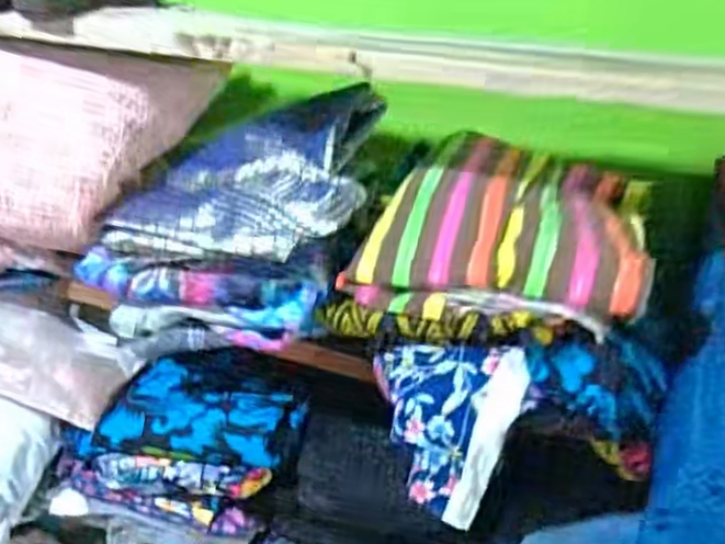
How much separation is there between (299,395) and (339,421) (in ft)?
0.139

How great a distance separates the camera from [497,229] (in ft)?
1.838

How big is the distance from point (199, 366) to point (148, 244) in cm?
20.5

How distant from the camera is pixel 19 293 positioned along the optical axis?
2.300 feet

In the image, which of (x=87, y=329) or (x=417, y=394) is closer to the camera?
(x=417, y=394)

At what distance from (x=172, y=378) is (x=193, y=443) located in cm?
8.8

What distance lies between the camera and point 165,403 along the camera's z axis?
2.237 ft

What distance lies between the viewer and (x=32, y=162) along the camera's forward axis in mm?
605

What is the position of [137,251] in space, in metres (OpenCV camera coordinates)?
(-0.171, -0.015, 0.581)

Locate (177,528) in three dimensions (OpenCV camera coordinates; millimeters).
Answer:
(-170, 237, 687)

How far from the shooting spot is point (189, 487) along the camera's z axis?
657mm

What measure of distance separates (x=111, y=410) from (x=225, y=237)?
0.249 m

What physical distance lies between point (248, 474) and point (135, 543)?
0.468 ft

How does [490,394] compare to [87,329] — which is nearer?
[490,394]

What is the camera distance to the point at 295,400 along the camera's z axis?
2.295ft

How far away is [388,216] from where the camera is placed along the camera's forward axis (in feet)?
1.978

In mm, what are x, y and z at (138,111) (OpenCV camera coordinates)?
(-192, -136, 667)

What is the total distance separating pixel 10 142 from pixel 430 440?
40.3 cm

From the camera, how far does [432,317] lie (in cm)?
53.9

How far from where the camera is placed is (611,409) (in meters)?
0.522
